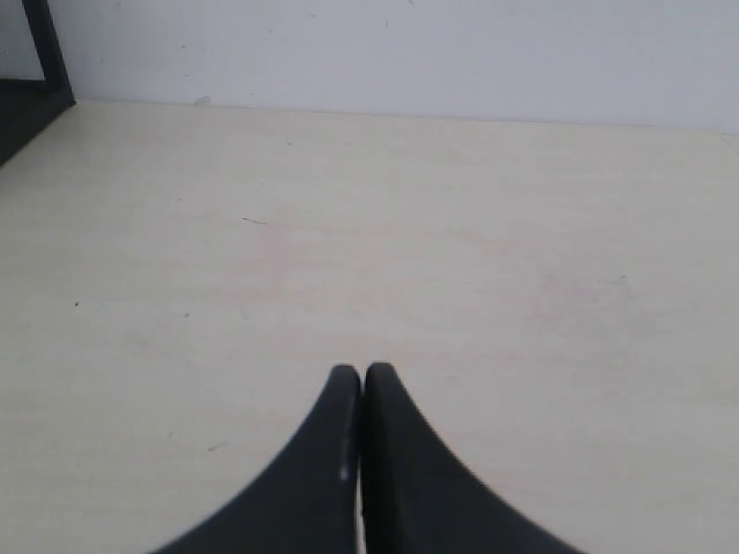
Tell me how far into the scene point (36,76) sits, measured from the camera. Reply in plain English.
The depth is 0.65 metres.
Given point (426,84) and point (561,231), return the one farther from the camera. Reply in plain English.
Point (426,84), I'd say.
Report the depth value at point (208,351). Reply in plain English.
That's 0.35 metres.
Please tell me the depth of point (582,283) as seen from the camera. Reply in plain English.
0.41 metres or so.
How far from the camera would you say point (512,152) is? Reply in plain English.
It's 0.58 metres away.
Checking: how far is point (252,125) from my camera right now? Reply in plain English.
Roughly 0.62 metres.
